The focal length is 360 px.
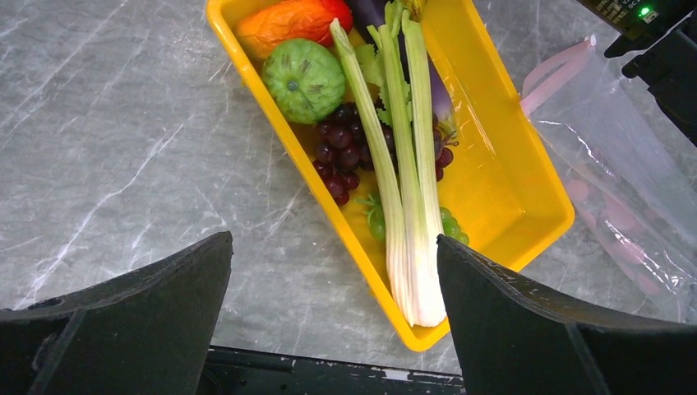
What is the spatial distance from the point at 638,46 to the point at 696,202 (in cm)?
38.5

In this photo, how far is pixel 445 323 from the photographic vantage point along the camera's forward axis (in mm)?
351

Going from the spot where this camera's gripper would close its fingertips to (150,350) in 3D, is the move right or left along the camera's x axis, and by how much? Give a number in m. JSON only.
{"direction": "left", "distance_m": 0.044}

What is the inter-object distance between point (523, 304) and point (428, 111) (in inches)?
10.33

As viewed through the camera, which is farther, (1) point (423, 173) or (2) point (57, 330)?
(1) point (423, 173)

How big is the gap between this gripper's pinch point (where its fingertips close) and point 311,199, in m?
0.23

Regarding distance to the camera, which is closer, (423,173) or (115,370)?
(115,370)

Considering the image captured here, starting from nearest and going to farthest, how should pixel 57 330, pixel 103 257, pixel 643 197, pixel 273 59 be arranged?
pixel 57 330, pixel 273 59, pixel 103 257, pixel 643 197

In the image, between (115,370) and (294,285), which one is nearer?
(115,370)

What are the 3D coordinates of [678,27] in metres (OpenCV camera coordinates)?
(0.178, -0.093, 0.189)

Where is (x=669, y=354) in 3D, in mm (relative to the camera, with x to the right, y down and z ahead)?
(42, 20, 46)

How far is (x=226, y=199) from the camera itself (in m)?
0.35

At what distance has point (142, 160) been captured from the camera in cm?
32.8

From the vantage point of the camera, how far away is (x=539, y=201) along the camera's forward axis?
1.381ft

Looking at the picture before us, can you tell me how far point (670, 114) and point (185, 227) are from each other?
0.38 m

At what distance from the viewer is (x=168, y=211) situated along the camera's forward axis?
0.33 metres

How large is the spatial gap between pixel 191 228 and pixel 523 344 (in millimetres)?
324

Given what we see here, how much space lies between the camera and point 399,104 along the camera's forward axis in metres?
0.31

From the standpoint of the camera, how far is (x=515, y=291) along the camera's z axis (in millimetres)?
86

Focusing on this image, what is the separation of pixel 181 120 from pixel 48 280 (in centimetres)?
18.1

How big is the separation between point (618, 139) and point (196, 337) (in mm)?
604

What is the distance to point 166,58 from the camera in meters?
0.34

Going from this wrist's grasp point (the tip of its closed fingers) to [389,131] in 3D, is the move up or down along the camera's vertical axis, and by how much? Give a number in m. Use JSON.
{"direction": "up", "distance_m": 0.081}

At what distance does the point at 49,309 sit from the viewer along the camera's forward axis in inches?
2.83

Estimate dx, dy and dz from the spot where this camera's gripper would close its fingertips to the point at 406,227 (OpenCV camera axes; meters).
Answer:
(0.060, 0.008, 0.176)

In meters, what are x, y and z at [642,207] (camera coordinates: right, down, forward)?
(0.304, 0.008, 0.362)

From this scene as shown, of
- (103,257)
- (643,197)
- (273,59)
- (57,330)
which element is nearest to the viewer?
(57,330)
